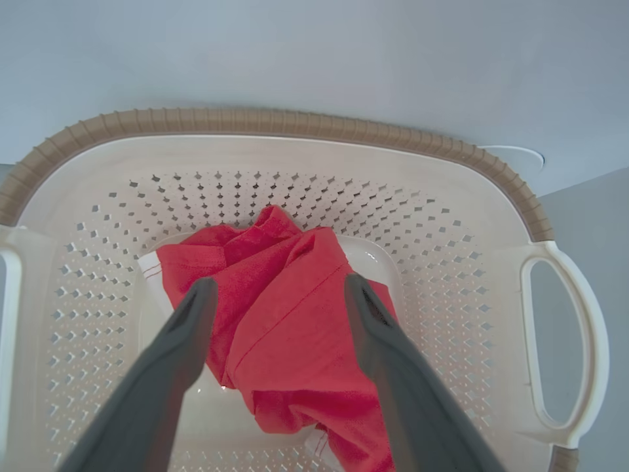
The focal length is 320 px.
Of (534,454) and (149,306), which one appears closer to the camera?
(534,454)

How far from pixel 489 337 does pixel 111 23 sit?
240 mm

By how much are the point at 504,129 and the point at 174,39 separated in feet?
0.60

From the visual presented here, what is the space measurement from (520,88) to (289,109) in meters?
0.11

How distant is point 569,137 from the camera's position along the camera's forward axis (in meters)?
0.20

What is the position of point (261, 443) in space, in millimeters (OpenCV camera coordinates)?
(-40, 156, 237)

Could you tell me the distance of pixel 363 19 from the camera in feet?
0.36

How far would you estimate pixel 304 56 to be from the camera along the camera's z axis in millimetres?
127

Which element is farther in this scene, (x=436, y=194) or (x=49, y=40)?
(x=436, y=194)

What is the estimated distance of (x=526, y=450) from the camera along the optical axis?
0.17 meters

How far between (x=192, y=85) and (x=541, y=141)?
0.21m

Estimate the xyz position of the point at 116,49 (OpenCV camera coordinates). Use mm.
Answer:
(-79, -75, 118)

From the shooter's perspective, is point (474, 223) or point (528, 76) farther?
point (474, 223)

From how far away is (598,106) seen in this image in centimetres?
16.5

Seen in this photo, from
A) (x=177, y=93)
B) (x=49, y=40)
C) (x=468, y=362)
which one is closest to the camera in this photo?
(x=49, y=40)

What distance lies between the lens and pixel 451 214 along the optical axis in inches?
8.10

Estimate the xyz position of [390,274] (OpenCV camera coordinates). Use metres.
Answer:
(0.062, 0.032, 0.266)

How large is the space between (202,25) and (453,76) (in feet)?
0.35

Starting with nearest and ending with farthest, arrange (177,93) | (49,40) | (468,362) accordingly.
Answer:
(49,40)
(177,93)
(468,362)

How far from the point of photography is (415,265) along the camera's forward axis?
9.51 inches

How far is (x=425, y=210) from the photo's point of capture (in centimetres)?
21.7

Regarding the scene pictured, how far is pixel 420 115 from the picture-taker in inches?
6.83
